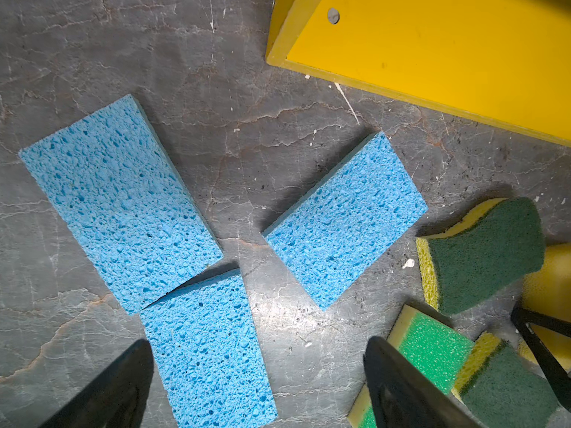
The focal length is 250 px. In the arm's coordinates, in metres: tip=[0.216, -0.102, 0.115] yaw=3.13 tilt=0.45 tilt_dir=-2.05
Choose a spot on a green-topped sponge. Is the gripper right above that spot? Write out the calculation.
Green-topped sponge: at (478, 257)
Where the gripper would land: (233, 277)
Gap right in the picture ≈ 0.208 m
Gap up in the picture ≈ 0.005 m
Picture right, in the arm's axes = (cos(yaw), sin(yaw)) = (cos(3.13), sin(3.13)) = (-1.000, 0.012)
Picture up, in the arm's axes = (-sin(yaw), cos(yaw)) = (-0.012, -1.000)
Move = gap right × picture right + gap up × picture up = 0.208 × (-1.000, 0.012) + 0.005 × (-0.012, -1.000) = (-0.208, -0.003) m
Target = tip + move = (0.216, -0.102) + (-0.208, -0.003) = (0.008, -0.105) m
Distance to move = √((-0.208)² + (-0.003)²) = 0.208 m
Lined up (within 0.02 m)? 0.208 ≥ 0.02, so no
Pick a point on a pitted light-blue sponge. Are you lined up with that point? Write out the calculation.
Pitted light-blue sponge: at (102, 170)
Where the gripper would land: (233, 277)
Gap right in the picture ≈ -0.084 m
Gap up in the picture ≈ 0.073 m
Picture right, in the arm's axes = (cos(yaw), sin(yaw)) = (cos(3.13), sin(3.13)) = (-1.000, 0.012)
Picture up, in the arm's axes = (-sin(yaw), cos(yaw)) = (-0.012, -1.000)
Move = gap right × picture right + gap up × picture up = -0.084 × (-1.000, 0.012) + 0.073 × (-0.012, -1.000) = (0.083, -0.074) m
Target = tip + move = (0.216, -0.102) + (0.083, -0.074) = (0.299, -0.176) m
Distance to move = √(0.083² + (-0.074)²) = 0.111 m
Lined up (within 0.02 m)? 0.111 ≥ 0.02, so no
